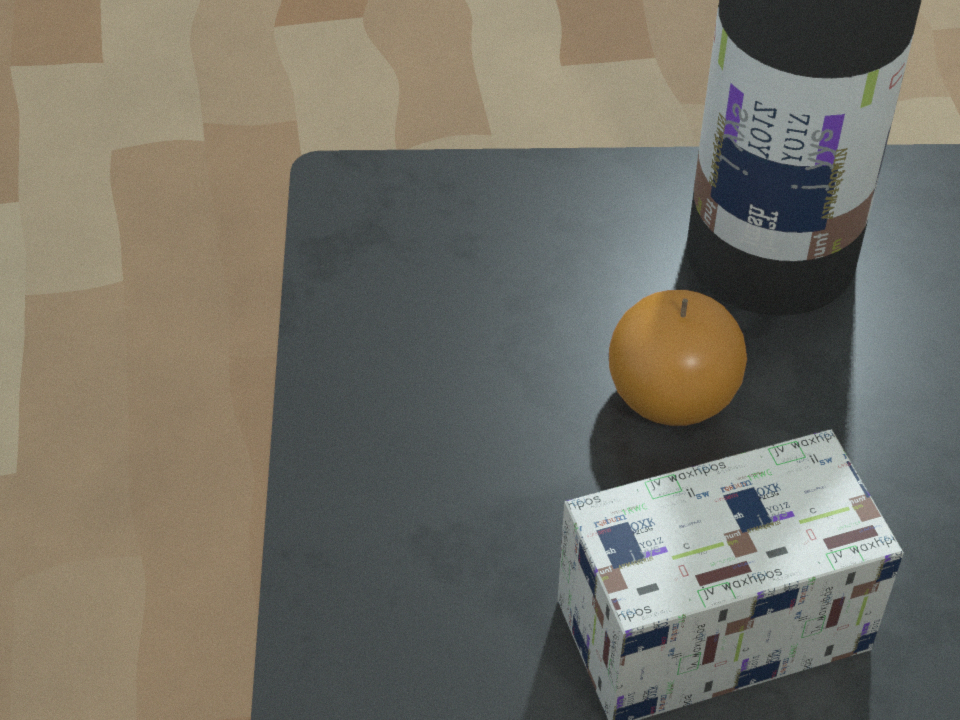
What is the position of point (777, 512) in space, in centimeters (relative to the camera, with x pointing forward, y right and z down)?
(71.3, 12.1, 6.2)

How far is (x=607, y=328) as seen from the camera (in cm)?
87.8

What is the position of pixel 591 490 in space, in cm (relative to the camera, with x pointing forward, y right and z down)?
(81.4, 5.2, 6.0)

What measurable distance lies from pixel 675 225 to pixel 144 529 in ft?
1.05

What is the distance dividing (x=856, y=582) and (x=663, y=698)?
9.3 cm

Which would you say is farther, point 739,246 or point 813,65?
point 739,246

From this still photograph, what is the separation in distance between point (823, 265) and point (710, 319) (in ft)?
0.29

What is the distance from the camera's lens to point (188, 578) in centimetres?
78.2

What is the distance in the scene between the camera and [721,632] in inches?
27.64

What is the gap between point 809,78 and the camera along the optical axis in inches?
30.18

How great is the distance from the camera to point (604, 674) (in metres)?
0.72

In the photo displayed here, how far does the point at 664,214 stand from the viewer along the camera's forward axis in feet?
3.05

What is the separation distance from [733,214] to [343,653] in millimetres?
281

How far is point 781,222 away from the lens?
83.5 cm

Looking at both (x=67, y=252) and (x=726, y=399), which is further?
(x=67, y=252)

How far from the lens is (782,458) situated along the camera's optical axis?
731 mm

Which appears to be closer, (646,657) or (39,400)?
(646,657)
